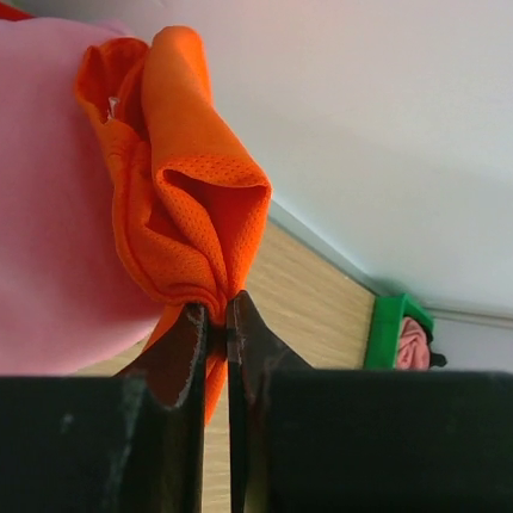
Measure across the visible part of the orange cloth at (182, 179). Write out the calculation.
Physical size ≈ 4.5 cm
Opposite edges: (113, 198), (253, 161)
Size in the image = √((253 − 113)² + (198 − 161)²) = 145 px
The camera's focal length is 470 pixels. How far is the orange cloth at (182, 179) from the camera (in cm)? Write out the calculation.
Distance = focal length × physical size ÷ size in the image = 470 × 4.5 ÷ 145 = 14.6 cm
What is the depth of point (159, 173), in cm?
13.6
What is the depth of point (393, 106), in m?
0.376
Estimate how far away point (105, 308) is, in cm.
26.1
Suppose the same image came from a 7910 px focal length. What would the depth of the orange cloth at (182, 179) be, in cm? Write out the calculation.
Distance = focal length × physical size ÷ size in the image = 7910 × 4.5 ÷ 145 = 245.5 cm
